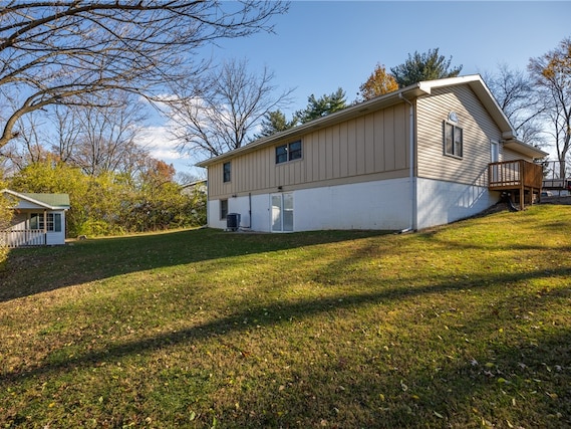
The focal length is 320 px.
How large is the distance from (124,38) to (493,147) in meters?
15.8

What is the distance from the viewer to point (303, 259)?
747 centimetres

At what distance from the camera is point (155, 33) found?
408cm

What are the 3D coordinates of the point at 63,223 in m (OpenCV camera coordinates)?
(-11.81, 0.48, 16.82)

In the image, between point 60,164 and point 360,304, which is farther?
point 60,164

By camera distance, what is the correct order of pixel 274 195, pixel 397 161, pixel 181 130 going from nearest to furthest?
pixel 397 161, pixel 274 195, pixel 181 130

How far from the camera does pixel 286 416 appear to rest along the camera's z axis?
98.2 inches

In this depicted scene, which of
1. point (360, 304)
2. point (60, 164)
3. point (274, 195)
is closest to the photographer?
point (360, 304)

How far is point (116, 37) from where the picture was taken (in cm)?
394

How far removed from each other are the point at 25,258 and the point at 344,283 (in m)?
11.5

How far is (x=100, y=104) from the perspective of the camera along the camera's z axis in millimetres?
5196

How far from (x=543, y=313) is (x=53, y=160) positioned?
110ft

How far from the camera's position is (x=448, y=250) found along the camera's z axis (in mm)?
7364

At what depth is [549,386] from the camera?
8.96 ft

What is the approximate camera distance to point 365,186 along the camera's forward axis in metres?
11.2

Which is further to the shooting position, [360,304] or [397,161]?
[397,161]

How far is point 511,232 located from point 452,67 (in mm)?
21168

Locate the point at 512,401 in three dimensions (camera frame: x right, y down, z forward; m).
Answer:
(1.74, 1.44, 2.58)

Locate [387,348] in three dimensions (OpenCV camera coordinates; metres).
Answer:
(1.06, 1.39, 3.43)

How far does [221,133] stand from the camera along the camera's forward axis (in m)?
28.4

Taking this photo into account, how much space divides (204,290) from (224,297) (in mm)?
582

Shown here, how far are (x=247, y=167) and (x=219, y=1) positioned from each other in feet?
42.7

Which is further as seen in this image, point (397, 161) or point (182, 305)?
point (397, 161)
